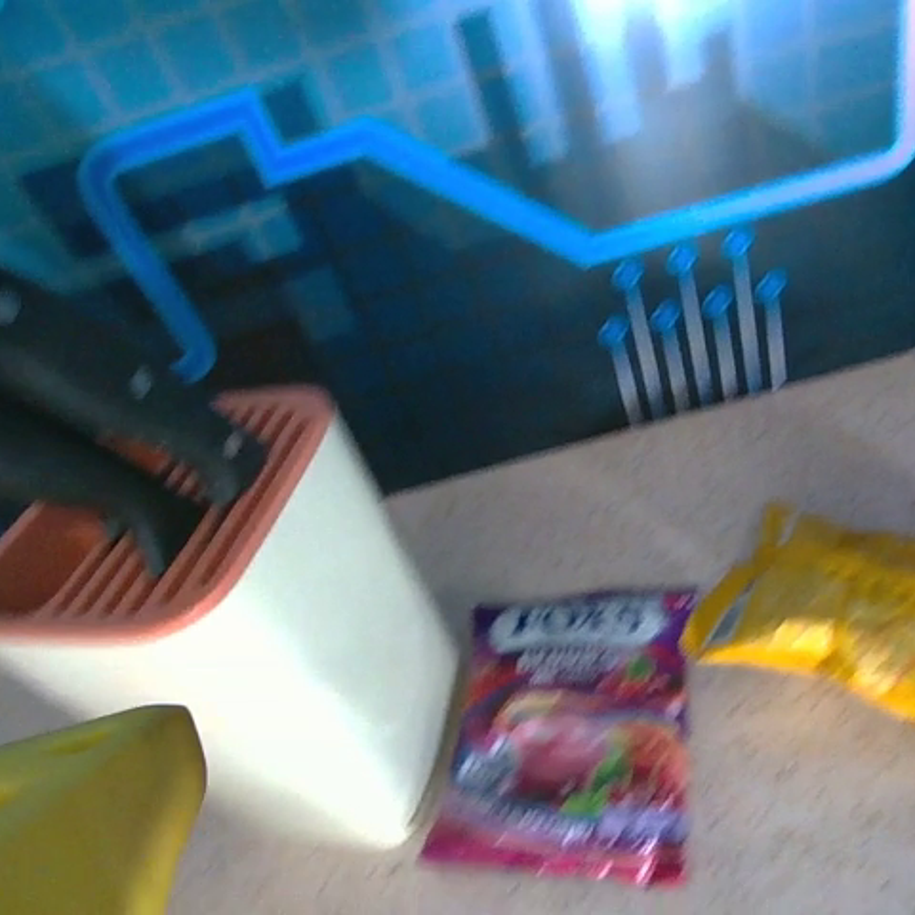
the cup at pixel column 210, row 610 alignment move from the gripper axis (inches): left 5 / down 3
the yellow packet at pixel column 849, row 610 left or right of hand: right
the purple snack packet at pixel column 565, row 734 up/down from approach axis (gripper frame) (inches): down 8
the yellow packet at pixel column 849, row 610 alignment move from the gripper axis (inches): right 5 / down 6
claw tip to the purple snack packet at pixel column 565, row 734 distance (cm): 29
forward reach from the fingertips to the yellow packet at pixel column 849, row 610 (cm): 22
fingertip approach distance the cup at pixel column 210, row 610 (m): 0.13
